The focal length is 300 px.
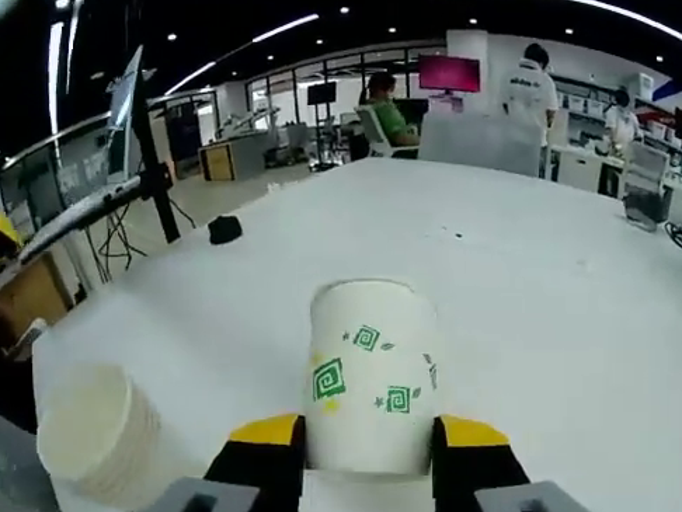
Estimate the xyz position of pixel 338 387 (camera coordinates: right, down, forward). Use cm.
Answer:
(-0.1, 4.7, 10.0)

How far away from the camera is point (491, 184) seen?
0.729 m

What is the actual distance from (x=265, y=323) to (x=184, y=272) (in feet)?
0.720

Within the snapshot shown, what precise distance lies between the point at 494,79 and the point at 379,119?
10.233 feet

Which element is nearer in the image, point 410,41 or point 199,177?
point 410,41

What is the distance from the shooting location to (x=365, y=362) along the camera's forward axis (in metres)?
0.104

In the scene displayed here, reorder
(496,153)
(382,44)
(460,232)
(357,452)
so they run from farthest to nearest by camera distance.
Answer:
(382,44) > (496,153) > (460,232) > (357,452)

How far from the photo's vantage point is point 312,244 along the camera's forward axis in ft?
1.531

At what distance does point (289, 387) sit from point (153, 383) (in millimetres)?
146

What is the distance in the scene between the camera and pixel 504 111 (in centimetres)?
179.7

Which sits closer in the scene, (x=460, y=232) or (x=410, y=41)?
(x=460, y=232)

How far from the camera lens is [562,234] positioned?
0.430 metres

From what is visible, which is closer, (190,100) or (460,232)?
(460,232)

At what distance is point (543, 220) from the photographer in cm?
48.9

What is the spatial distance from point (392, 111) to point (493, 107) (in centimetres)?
284.3

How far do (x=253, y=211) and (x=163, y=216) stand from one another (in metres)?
0.222

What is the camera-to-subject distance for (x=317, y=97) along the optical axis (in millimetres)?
3843

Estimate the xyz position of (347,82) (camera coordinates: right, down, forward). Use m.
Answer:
(0.057, -3.254, 4.849)

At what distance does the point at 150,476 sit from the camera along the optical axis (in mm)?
145

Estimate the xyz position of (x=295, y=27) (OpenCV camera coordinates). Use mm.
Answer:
(-806, -3656, 3648)

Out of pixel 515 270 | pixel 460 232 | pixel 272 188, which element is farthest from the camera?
pixel 272 188

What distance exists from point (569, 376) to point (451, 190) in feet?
1.852

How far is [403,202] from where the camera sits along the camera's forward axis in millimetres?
615
